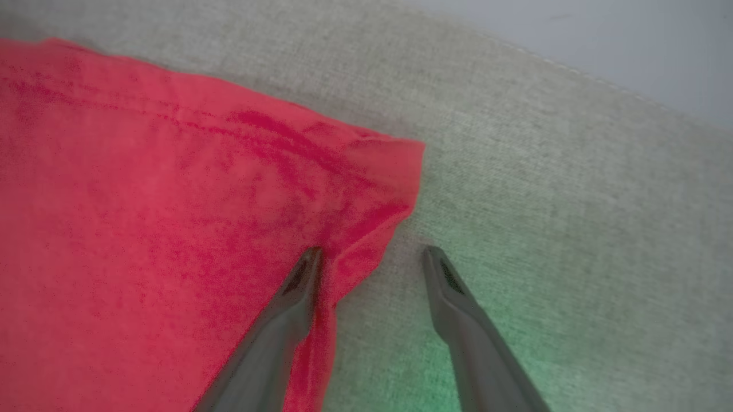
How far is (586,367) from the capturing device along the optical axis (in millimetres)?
104

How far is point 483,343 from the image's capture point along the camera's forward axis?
0.233ft

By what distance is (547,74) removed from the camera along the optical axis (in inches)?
4.83

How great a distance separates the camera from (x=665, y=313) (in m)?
0.10
